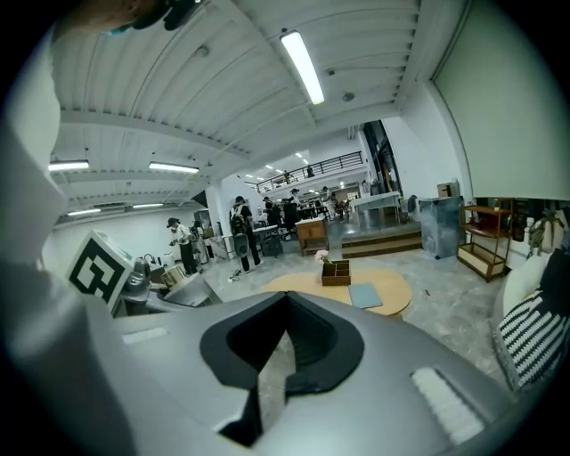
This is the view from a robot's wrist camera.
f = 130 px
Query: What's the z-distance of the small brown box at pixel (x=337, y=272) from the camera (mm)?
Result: Roughly 858 mm.
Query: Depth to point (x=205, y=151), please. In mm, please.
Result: Roughly 2580 mm.
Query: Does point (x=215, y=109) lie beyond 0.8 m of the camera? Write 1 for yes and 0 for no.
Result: 1
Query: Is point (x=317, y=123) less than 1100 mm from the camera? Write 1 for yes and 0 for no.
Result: 0
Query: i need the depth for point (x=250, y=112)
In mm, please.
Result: Roughly 1831 mm.
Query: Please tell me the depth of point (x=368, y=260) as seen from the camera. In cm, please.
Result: Roughly 187.9 cm.
